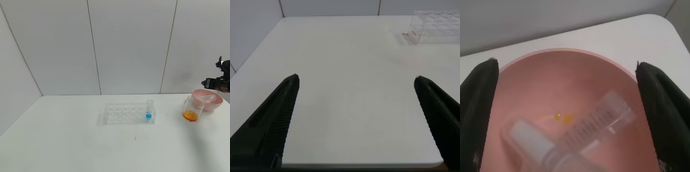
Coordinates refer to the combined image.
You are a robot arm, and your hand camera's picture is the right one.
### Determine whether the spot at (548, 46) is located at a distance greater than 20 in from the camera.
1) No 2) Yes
1

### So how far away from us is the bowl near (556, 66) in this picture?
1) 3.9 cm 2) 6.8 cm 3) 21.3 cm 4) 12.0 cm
3

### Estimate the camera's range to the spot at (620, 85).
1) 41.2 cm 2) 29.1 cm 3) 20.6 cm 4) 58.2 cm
3

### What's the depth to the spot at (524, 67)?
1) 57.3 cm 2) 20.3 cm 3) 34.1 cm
2

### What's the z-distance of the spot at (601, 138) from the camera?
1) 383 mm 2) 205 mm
2

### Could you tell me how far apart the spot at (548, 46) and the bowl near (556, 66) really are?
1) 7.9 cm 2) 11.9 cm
1

